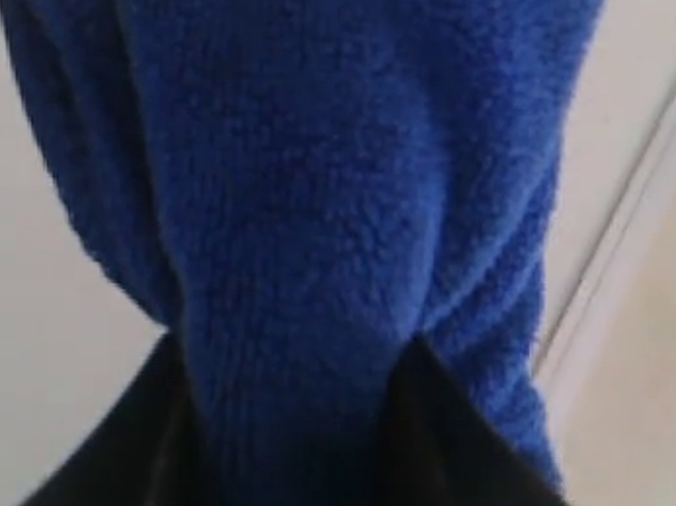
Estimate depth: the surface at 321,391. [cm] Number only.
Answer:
9.2
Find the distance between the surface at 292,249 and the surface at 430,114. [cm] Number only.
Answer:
1.9
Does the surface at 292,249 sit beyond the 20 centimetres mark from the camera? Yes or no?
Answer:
No
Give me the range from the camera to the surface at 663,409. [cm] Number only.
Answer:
28.1
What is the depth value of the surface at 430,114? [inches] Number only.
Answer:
3.6
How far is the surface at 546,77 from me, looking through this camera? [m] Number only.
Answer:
0.096
